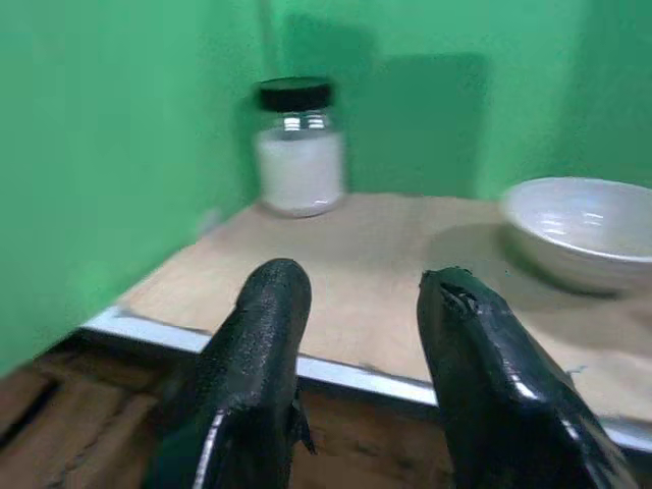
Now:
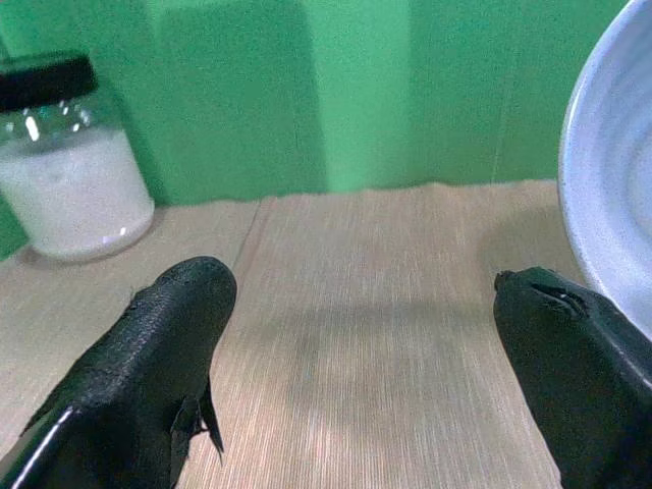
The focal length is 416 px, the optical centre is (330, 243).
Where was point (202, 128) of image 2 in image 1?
[392, 139]
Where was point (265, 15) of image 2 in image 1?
[459, 69]
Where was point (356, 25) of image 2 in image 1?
[524, 83]
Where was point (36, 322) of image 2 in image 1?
[273, 242]
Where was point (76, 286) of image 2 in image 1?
[295, 228]
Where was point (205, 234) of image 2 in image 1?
[380, 213]
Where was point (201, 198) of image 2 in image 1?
[376, 189]
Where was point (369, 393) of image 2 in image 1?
hidden
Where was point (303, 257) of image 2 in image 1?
[452, 238]
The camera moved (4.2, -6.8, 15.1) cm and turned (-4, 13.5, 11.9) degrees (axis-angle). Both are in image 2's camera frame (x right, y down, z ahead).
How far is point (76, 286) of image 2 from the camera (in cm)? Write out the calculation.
Match in image 1: (295, 228)
Lens distortion: small
Corrected for the turn = (295, 228) rotated by (4, -13.5, -11.9) degrees = (187, 216)
Parallax in x = 187 - 76 = 111 px
Pixels from centre = 187 - 330 = -143 px
Depth = (focal length · move right - pixels from centre · move ahead) / parallax = (416 · 4.2 - (-143) · 15.1) / 111 = (1747.2 - (-2159.3)) / 111 = 3906.5 / 111 = 35.2 cm
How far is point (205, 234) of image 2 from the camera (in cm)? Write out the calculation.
Match in image 1: (380, 213)
Lens distortion: small
Corrected for the turn = (380, 213) rotated by (4, -13.5, -11.9) degrees = (272, 184)
Parallax in x = 272 - 205 = 67 px
Pixels from centre = 272 - 330 = -58 px
Depth = (focal length · move right - pixels from centre · move ahead) / parallax = (416 · 4.2 - (-58) · 15.1) / 67 = (1747.2 - (-875.8)) / 67 = 2623 / 67 = 39.1 cm
